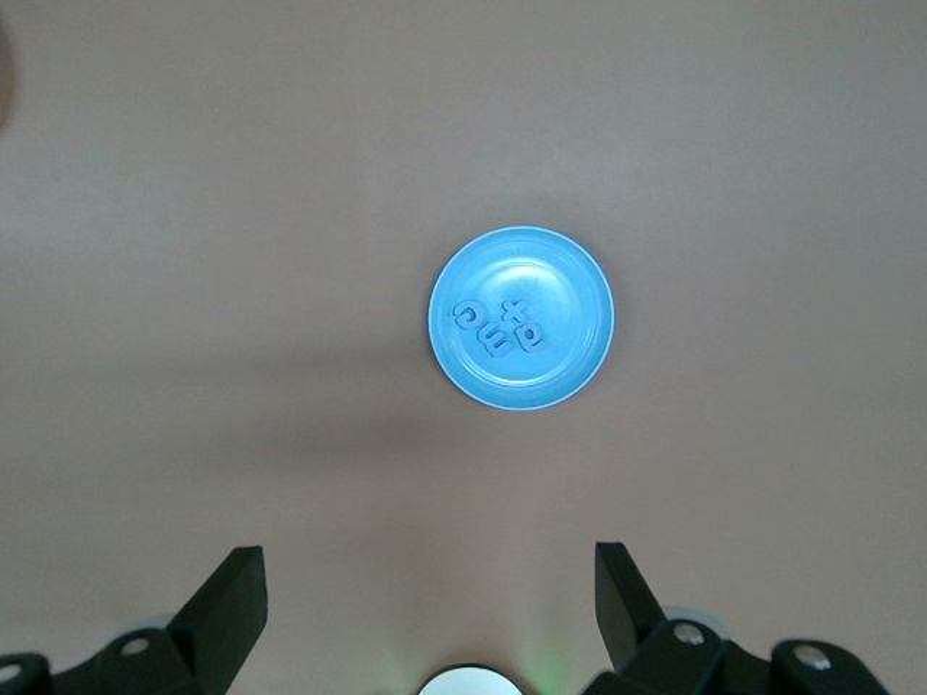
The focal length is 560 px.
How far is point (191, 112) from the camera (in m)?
0.589
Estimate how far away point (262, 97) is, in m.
0.585
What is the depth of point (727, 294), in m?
0.609
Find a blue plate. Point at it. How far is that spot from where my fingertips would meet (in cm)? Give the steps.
Where the fingertips would meet: pixel (429, 553), depth ≈ 16.4 cm
Blue plate: pixel (523, 307), depth ≈ 61.1 cm
Forward = object depth − fingertip depth = 61.1 − 16.4 = 44.7 cm
Right of the fingertips ≈ 7.3 cm
Down from the fingertips ≈ -10.6 cm
Distance = √(forward² + right² + down²) = √(44.7² + 7.3² + (-10.6)²) = 46.5 cm
